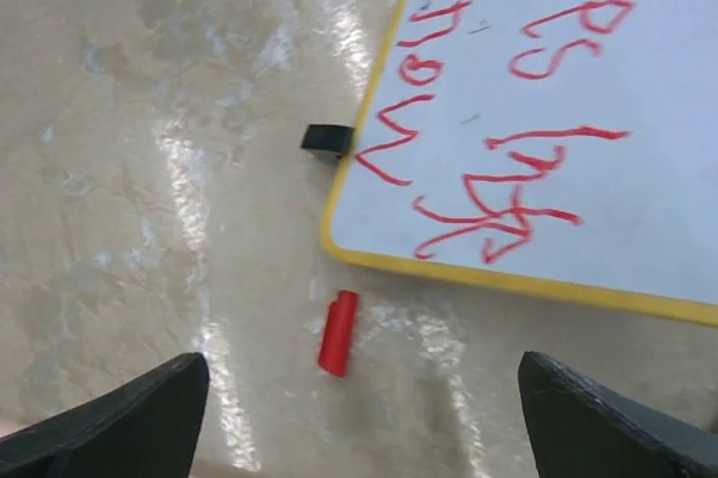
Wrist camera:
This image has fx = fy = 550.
gripper axis vs the red cap: inside 0.04 m? (yes/no) Answer: no
How far is the whiteboard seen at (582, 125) from the end of the gripper fingers, in m? Answer: 0.120
How far forward, along the gripper's axis, is the red cap from the tips of the jaws, in m? Answer: 0.088
